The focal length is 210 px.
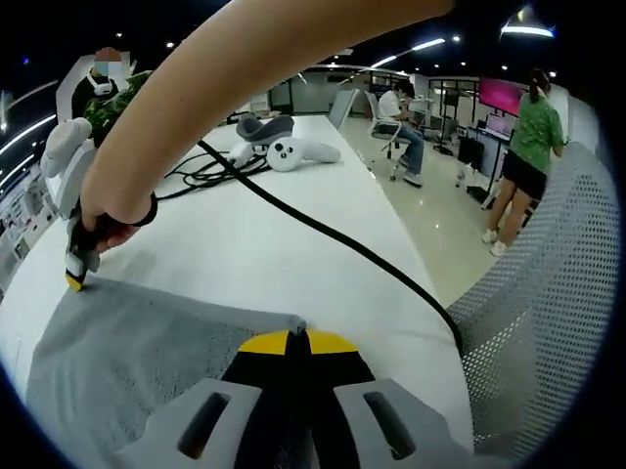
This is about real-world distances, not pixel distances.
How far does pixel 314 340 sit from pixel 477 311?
123 mm

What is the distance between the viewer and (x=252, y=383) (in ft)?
0.205

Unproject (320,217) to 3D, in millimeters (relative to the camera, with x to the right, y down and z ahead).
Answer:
(15, -24, 236)

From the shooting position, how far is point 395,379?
0.096 m

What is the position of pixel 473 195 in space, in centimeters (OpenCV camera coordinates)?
(228.8, -58.4, 211.5)

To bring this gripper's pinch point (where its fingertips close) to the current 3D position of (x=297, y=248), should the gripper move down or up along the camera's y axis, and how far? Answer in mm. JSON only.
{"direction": "up", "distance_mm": 41}

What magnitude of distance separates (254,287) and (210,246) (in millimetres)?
79

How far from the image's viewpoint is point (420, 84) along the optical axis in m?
4.197

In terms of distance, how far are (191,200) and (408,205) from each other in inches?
80.33

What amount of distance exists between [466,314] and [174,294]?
0.788 feet

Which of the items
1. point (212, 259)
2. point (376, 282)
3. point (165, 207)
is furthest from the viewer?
point (165, 207)

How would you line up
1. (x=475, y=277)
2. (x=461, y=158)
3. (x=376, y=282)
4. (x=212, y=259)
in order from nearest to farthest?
(x=376, y=282) → (x=212, y=259) → (x=475, y=277) → (x=461, y=158)

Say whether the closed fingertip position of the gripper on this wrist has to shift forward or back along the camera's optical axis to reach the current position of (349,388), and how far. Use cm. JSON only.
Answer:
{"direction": "back", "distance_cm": 6.5}

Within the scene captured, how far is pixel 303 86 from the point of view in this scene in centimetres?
494.4

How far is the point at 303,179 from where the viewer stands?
0.327 metres

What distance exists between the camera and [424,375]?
0.093 meters

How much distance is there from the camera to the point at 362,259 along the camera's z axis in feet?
0.591

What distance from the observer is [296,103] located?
522.3 cm

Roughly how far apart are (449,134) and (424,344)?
5.978m

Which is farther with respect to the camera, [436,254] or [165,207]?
[436,254]

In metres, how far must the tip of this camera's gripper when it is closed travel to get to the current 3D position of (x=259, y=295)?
0.045

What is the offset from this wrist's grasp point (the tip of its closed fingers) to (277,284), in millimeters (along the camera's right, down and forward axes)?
(-21, -14, 37)

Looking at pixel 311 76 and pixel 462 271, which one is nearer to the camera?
pixel 462 271

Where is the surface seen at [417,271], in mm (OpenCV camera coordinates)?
(98, 29, 164)

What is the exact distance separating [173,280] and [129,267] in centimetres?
8.4

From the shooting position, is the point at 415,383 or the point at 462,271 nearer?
the point at 415,383

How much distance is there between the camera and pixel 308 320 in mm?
135
